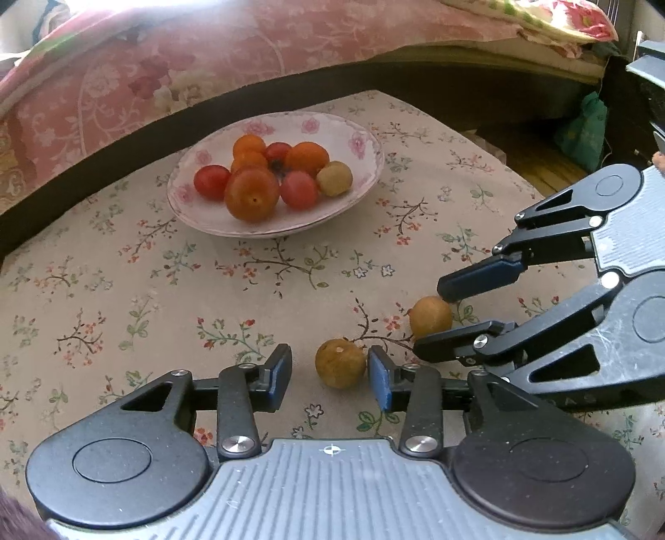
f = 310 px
Q1. The floral tablecloth seen at x=125, y=299 is how far from the white flowered plate seen at x=358, y=137 in cm? Leave out the unit.
A1. 20.6

Q2. Range to the point at x=215, y=79 in cm? Leave out the unit.
A2. 23.7

Q3. Report the depth value at the floral tablecloth seen at x=125, y=299. In cm, please. Leave out the unit.
A3. 17.0

Q4. Could you check if the white flowered plate seen at x=358, y=137 is closer to the camera than 40 cm? Reply YES or NO.
A4. YES

